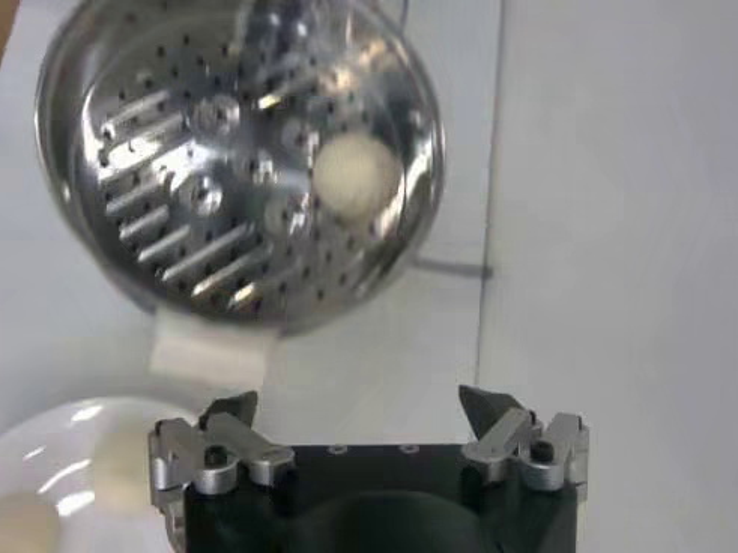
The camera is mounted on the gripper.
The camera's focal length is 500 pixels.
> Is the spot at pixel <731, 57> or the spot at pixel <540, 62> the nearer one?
the spot at pixel <731, 57>
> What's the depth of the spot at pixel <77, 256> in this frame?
0.503 m
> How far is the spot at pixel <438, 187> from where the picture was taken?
0.388 m
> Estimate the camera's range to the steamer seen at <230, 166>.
0.419 m
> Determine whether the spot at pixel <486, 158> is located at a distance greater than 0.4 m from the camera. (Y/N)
Y
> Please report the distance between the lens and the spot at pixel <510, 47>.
0.701 m
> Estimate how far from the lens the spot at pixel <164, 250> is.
0.390 m
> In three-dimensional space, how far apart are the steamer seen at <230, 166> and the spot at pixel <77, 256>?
0.220 m
